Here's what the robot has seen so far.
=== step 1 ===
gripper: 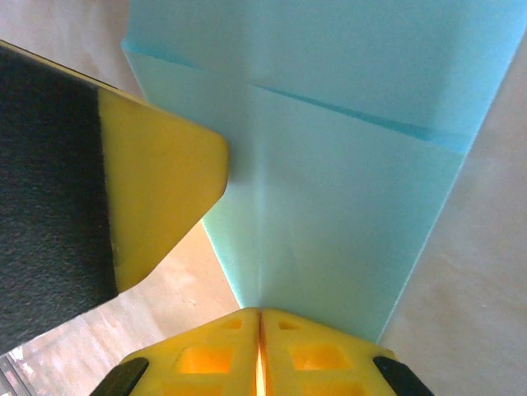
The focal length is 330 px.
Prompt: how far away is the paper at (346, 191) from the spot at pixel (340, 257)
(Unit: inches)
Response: 0.6 inches

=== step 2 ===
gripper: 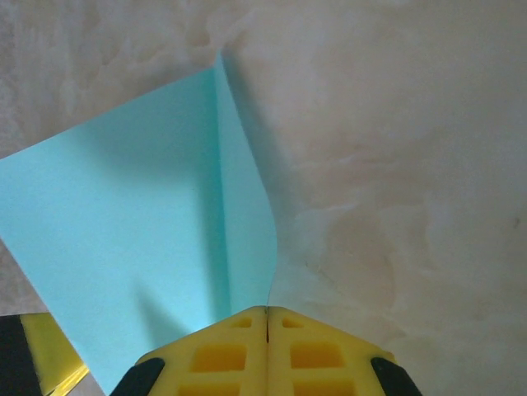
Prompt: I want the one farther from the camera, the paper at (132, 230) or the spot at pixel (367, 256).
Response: the paper at (132, 230)

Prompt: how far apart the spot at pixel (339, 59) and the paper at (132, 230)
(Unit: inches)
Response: 3.5 inches

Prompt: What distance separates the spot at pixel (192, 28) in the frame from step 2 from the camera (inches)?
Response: 4.9 inches

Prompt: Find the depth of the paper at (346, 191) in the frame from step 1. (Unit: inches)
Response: 2.8 inches

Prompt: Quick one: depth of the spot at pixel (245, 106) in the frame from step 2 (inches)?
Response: 4.3 inches

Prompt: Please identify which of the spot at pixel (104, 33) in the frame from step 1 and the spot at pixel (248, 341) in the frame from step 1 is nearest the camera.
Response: the spot at pixel (248, 341) in the frame from step 1

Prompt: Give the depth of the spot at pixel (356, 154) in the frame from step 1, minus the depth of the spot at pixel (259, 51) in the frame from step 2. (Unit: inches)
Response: -1.4 inches

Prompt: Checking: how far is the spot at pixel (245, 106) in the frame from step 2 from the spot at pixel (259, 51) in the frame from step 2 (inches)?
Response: 0.7 inches

